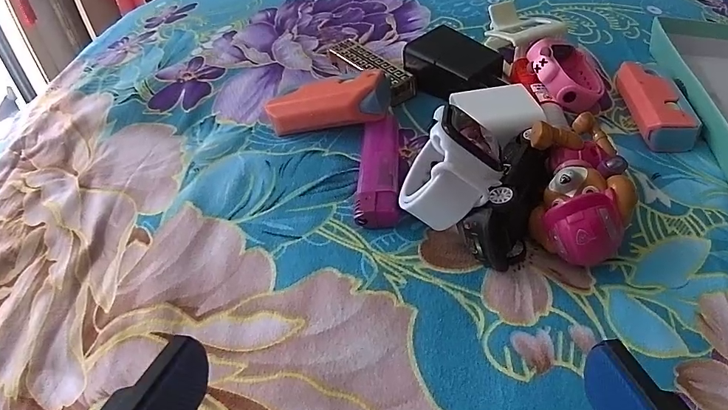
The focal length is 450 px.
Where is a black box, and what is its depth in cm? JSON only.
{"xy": [452, 62], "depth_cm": 26.0}
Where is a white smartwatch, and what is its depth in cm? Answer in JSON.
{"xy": [449, 168], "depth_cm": 16.6}
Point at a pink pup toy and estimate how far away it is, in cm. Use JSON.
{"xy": [582, 210], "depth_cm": 16.2}
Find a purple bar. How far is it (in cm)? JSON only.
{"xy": [376, 168], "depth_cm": 22.1}
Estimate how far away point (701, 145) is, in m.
0.225
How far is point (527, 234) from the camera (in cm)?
19.2
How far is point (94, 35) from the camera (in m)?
1.182
